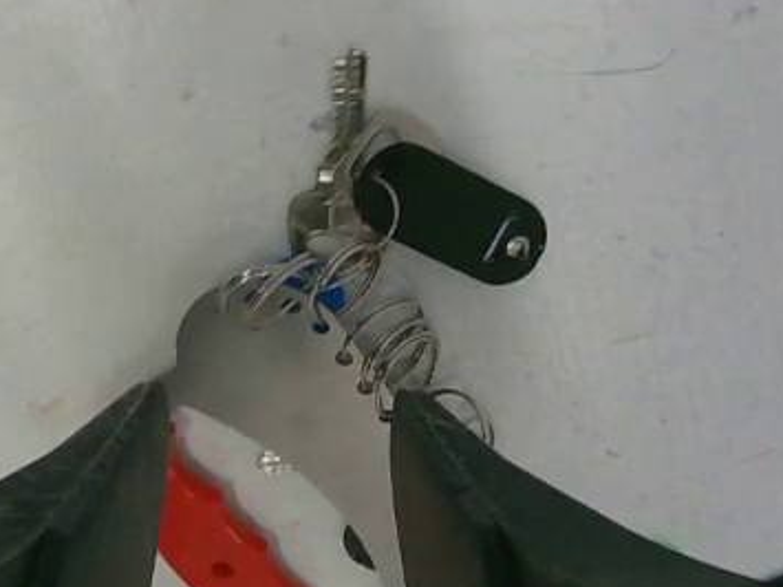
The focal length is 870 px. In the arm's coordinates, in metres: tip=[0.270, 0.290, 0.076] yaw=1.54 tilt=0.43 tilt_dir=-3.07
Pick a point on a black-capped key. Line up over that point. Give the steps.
Black-capped key: at (468, 223)
Where the gripper would land: (294, 253)
Gap right in the picture ≈ 0.041 m
Gap up in the picture ≈ 0.009 m
Picture right, in the arm's axes = (cos(yaw), sin(yaw)) = (cos(1.54), sin(1.54)) = (0.031, 1.000)
Picture up, in the arm's axes = (-sin(yaw), cos(yaw)) = (-1.000, 0.031)
Move = gap right × picture right + gap up × picture up = 0.041 × (0.031, 1.000) + 0.009 × (-1.000, 0.031) = (-0.008, 0.041) m
New position = tip + move = (0.270, 0.290) + (-0.008, 0.041) = (0.262, 0.331) m
Length of the move = √((-0.008)² + 0.041²) = 0.042 m
Already lined up (within 0.02 m)? 0.042 ≥ 0.02, so no
